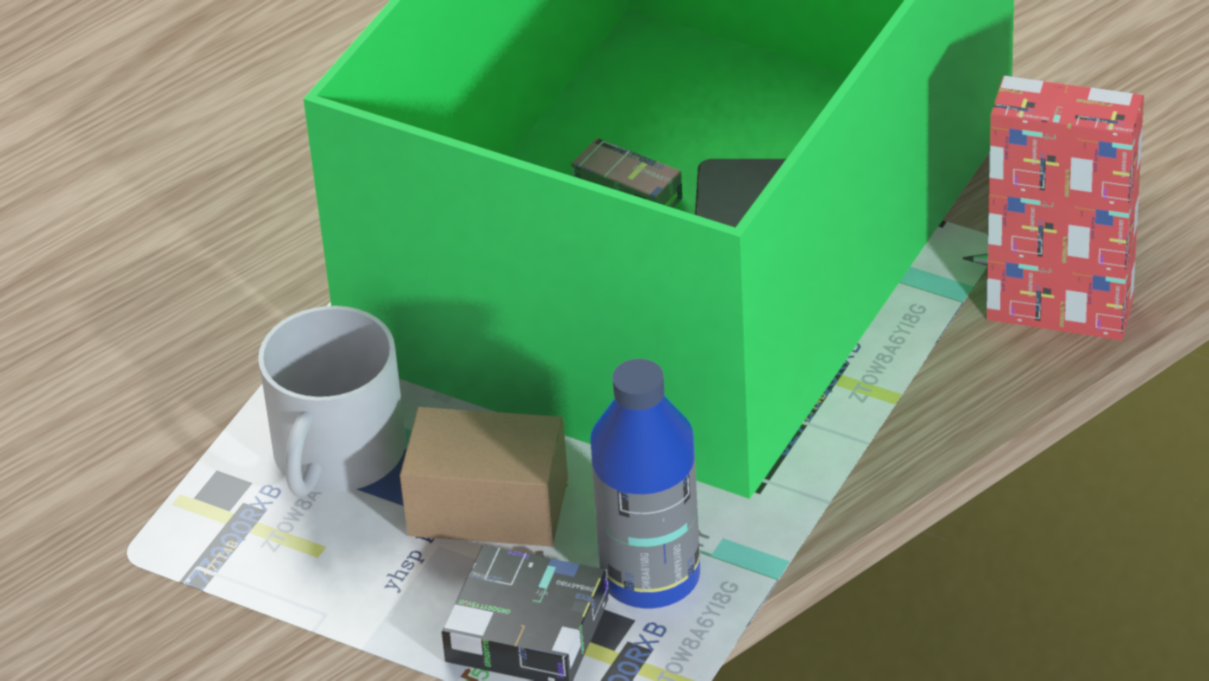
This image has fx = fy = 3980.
### what is distance of the bottle at [645, 492] to the camera
[cm]
235

### The box at [484, 476] — depth in cm?
243

### What depth would a depth sensor at the camera report for the point at [1023, 247] in cm?
254

### what is distance of the point at [1075, 282] to the camera
[cm]
254

### Estimate how far from the lens the point at [661, 356] is. [cm]
243

### Give me the range from the camera to the point at [366, 181]. [cm]
246

### Quick one: depth of the point at [847, 57] in cm?
276

